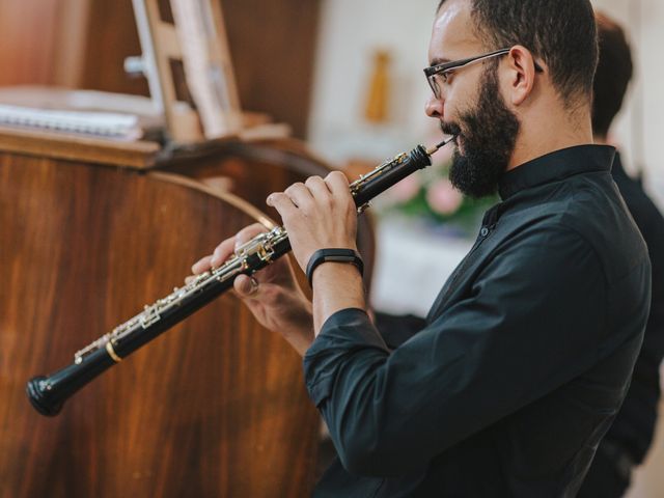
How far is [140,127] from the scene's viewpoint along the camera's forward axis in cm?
169

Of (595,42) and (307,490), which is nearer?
(595,42)

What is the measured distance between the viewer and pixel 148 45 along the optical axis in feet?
6.32

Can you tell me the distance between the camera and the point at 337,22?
5.83m

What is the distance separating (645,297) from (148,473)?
98cm

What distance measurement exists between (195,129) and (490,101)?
119 cm

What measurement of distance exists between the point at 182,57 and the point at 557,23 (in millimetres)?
1320

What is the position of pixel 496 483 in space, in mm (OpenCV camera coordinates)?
(228, 326, 1130)

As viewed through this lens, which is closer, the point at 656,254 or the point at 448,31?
the point at 448,31

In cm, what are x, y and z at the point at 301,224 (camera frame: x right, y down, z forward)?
(-4, -3, 115)

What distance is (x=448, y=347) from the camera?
986mm

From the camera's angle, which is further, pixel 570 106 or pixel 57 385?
pixel 57 385

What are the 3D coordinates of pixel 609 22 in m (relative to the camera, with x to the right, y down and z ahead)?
(0.67, -0.55, 1.96)

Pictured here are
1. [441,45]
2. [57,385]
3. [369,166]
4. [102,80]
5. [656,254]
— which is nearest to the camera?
[441,45]

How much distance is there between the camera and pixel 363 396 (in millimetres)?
1003

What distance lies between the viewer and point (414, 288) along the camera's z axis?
12.5 feet

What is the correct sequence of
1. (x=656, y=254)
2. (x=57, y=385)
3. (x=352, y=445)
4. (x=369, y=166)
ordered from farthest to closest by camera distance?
(x=369, y=166) → (x=656, y=254) → (x=57, y=385) → (x=352, y=445)

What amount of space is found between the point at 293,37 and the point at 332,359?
4.64 m

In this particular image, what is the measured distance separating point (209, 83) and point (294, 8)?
3.16 metres

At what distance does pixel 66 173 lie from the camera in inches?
61.5

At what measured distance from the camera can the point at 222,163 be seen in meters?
2.21

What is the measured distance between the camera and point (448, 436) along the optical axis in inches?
39.1

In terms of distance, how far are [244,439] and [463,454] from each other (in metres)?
0.56
